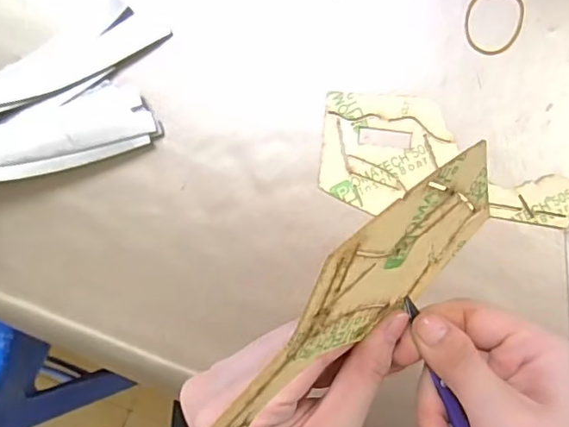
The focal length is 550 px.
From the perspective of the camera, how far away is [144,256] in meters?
0.384

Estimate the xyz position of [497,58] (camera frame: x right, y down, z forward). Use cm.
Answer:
(14.1, -10.2, 34.1)

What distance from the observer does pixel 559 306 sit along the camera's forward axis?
33.1 centimetres

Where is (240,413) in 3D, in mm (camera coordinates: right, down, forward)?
(-12, 65, 182)

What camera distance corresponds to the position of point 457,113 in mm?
345

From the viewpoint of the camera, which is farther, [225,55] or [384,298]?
[225,55]

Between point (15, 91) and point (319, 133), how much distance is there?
0.622ft

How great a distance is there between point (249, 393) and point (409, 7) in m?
0.274

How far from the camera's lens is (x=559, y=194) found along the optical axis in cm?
32.9

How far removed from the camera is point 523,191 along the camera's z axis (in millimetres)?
335

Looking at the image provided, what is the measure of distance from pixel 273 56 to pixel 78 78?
0.406 feet

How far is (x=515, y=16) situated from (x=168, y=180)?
0.251 m

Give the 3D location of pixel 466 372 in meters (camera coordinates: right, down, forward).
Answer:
(0.074, 0.064, 0.208)

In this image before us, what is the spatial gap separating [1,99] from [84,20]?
0.070 m

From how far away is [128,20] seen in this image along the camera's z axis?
15.05 inches

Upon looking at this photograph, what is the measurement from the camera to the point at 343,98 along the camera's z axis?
0.356m

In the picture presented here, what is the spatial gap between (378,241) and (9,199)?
11.65 inches

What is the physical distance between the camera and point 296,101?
1.190ft

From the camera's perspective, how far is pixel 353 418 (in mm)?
218

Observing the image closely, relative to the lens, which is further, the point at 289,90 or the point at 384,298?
the point at 289,90
